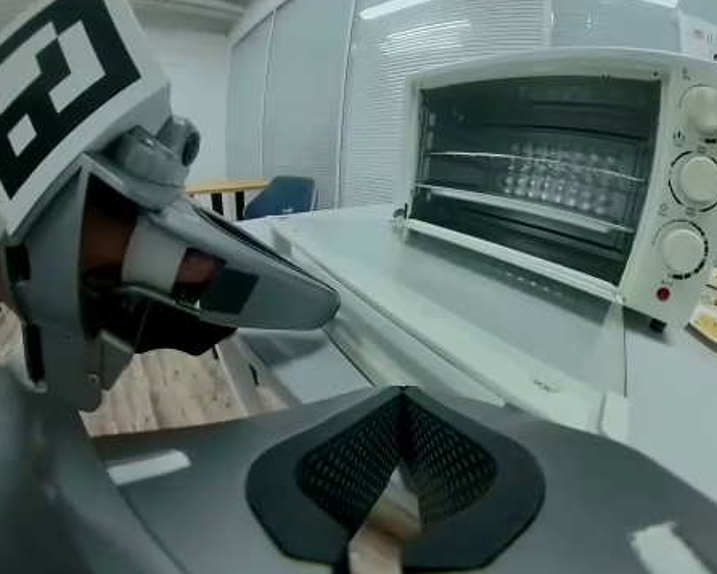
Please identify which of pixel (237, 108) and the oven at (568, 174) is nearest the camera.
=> The oven at (568, 174).
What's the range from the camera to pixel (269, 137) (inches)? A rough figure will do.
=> Pixel (269, 137) sits about 74 inches away.
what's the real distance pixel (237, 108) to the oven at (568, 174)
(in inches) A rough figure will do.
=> ~122 inches
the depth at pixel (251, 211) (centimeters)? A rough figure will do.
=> Somewhere near 110 centimeters.
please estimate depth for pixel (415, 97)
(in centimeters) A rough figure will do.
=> It's about 30 centimeters away.
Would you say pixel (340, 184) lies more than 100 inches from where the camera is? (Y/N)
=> N.
